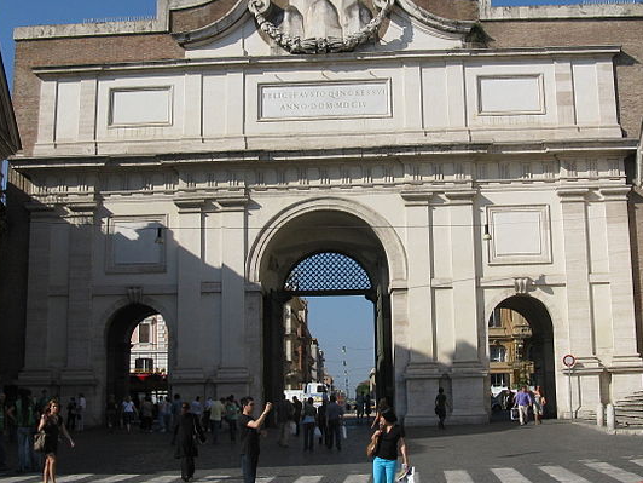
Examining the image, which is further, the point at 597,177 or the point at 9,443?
the point at 597,177

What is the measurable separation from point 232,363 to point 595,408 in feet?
38.5

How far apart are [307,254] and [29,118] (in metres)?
11.4

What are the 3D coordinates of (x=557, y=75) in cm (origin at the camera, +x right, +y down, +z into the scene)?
(814, -571, 3485)

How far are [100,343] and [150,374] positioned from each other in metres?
17.9

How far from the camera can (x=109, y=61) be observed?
3661 centimetres

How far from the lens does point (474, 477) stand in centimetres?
1541

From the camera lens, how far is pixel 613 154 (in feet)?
112

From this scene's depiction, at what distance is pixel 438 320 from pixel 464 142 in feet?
19.6

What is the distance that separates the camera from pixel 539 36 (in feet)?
116

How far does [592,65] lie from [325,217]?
10.6 meters

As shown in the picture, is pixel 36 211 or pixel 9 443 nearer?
pixel 9 443

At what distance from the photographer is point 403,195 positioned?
34228 mm

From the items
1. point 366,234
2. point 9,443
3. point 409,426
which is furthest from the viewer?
point 366,234

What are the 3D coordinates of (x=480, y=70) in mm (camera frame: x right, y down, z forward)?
(5493, -5894, 35112)

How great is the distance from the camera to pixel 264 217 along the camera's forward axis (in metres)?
34.7

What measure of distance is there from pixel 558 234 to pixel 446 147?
4.77 metres

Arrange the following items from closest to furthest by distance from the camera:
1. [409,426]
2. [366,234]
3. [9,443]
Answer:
[9,443] → [409,426] → [366,234]

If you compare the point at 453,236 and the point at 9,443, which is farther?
the point at 453,236

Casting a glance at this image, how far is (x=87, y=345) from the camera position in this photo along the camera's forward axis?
3471cm

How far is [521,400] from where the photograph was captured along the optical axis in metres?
30.9

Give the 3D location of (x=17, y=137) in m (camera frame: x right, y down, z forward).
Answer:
(-10.13, -3.47, 34.73)

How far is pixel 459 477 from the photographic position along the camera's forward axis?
1553 cm
